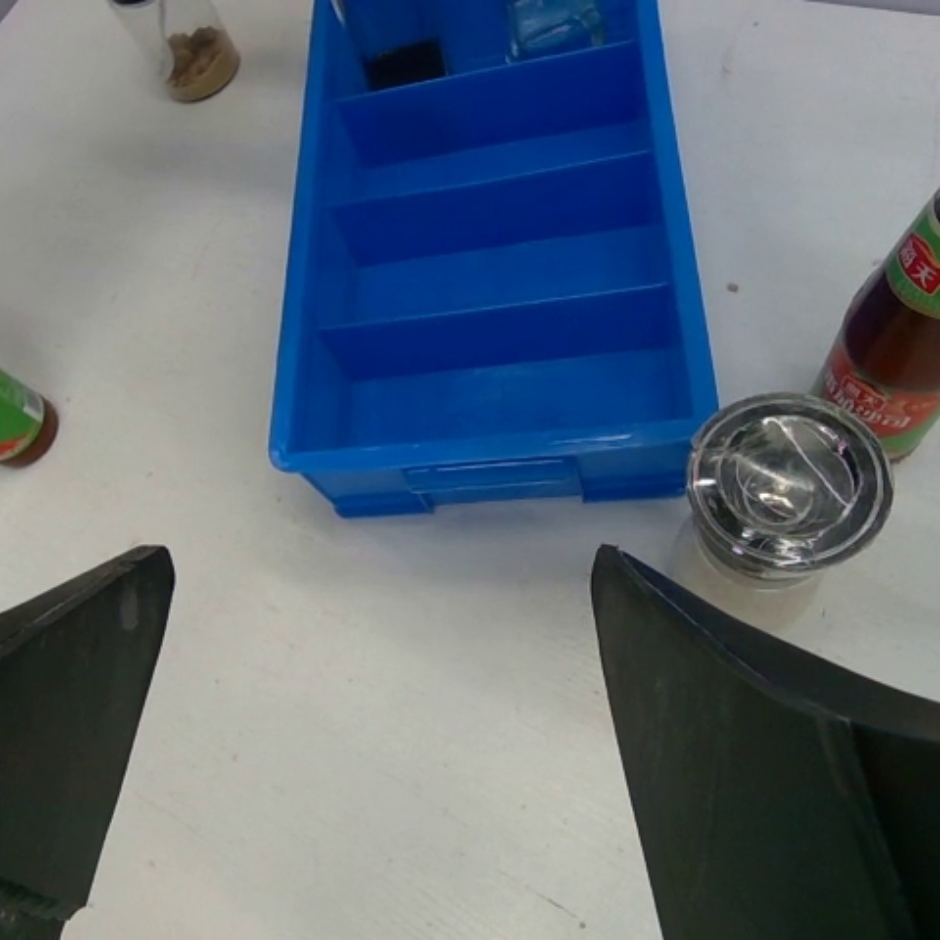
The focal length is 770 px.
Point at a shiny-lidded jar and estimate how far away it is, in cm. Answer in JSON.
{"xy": [786, 482], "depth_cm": 24.7}
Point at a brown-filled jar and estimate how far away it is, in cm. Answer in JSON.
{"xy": [187, 44], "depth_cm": 55.8}
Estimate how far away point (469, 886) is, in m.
0.347
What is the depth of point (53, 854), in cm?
10.4
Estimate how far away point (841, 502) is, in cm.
24.1
